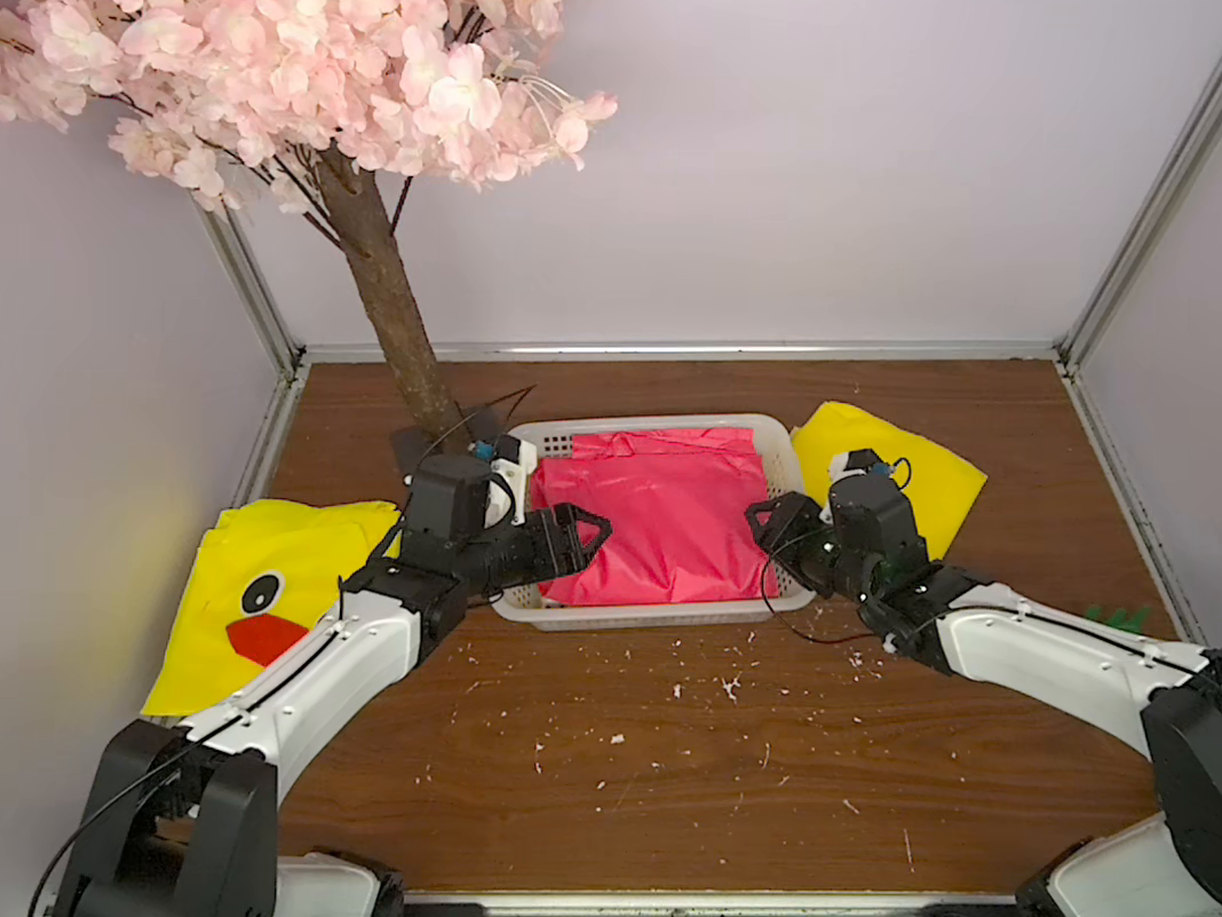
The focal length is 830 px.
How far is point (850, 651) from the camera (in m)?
0.939
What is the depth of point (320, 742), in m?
0.523
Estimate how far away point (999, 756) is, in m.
0.864
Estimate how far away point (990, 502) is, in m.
1.065
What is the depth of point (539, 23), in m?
0.614
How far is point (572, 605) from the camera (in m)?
0.881
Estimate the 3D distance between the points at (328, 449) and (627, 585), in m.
0.518
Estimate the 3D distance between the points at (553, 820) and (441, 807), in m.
0.113
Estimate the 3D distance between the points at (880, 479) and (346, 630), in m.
0.444
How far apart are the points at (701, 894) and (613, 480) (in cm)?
43.2
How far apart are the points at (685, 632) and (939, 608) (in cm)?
36.5
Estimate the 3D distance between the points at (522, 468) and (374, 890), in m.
0.371
